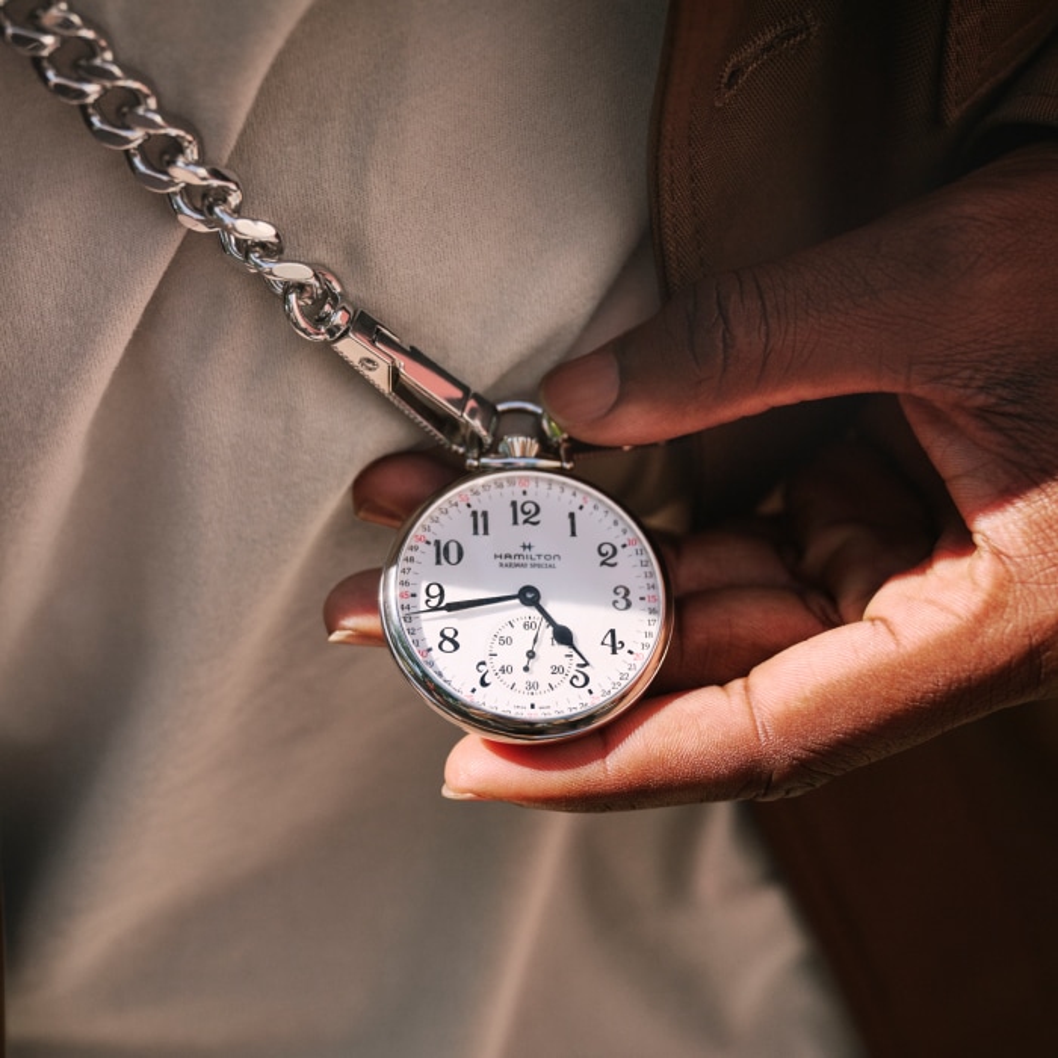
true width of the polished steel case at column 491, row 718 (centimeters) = 4.8
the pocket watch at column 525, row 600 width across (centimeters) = 5.0
